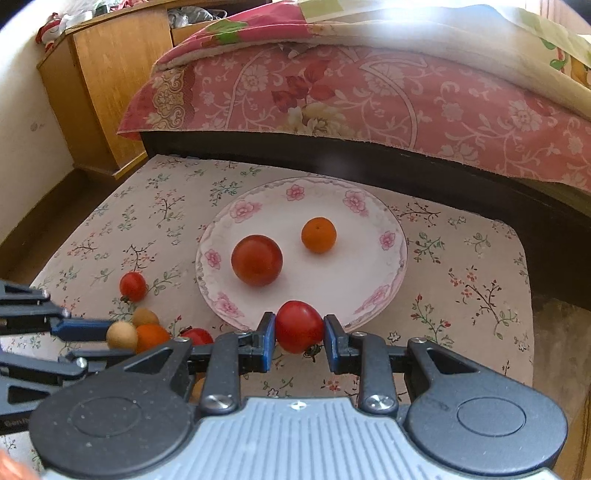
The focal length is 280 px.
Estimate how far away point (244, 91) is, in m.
0.317
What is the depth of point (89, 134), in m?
0.646
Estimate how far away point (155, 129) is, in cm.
38.4
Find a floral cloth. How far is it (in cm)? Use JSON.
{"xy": [462, 288], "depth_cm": 22.2}
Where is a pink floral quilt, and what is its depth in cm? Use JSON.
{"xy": [369, 96], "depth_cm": 26.2}
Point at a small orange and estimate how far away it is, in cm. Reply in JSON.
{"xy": [318, 236], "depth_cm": 24.5}
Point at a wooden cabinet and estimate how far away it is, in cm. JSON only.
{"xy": [110, 85], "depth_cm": 55.5}
